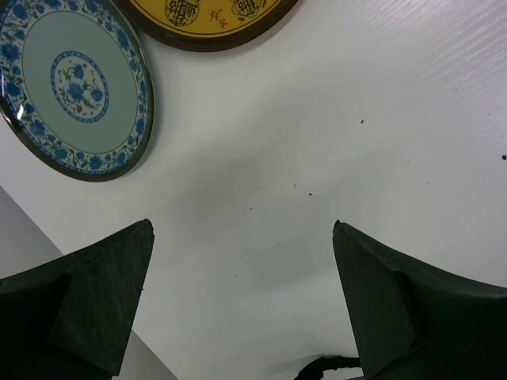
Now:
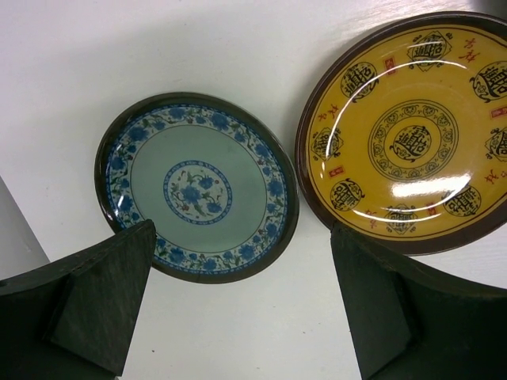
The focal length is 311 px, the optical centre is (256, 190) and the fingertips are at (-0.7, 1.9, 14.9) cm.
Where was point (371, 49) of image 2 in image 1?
out of view
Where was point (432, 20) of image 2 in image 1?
out of view
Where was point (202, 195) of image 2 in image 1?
[82, 87]
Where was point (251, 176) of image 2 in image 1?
[103, 41]
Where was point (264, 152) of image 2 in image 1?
[94, 6]
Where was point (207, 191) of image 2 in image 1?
[84, 80]
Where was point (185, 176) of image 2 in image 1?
[62, 74]
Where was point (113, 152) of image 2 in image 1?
[3, 78]
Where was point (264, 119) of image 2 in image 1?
out of view
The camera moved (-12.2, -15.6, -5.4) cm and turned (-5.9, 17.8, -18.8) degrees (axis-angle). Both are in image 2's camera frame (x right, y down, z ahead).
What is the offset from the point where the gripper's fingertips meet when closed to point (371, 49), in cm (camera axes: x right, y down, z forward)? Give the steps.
Match in image 1: out of view, so can't triangulate
Depth ≈ 17.4 cm
Right of the camera = (x - centre x) × depth / focal length = (371 - 256) × 17.4 / 311 = 6.4 cm
Down from the camera = (y - centre y) × depth / focal length = (49 - 190) × 17.4 / 311 = -7.9 cm
From the fingertips = (right, down, depth) - fingertips = (6.4, -7.9, 17.4) - (-0.7, 1.9, 14.9) = (7.1, -9.8, 2.5) cm
Would the fingertips close on that exact spot? no
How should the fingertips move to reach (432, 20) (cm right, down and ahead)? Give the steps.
Match in image 1: out of view, so can't triangulate
Depth ≈ 16.1 cm
Right of the camera = (x - centre x) × depth / focal length = (432 - 256) × 16.1 / 311 = 9.1 cm
Down from the camera = (y - centre y) × depth / focal length = (20 - 190) × 16.1 / 311 = -8.8 cm
From the fingertips = (right, down, depth) - fingertips = (9.1, -8.8, 16.1) - (-0.7, 1.9, 14.9) = (9.8, -10.7, 1.2) cm
Would the fingertips close on that exact spot? no
